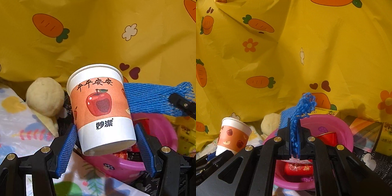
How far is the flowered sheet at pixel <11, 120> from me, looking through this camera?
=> 10.3in.
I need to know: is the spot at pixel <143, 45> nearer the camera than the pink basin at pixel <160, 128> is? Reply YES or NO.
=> NO.
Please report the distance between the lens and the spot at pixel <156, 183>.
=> Approximately 14.8in.
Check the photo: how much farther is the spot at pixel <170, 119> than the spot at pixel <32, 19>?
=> Looks like 3.3in.
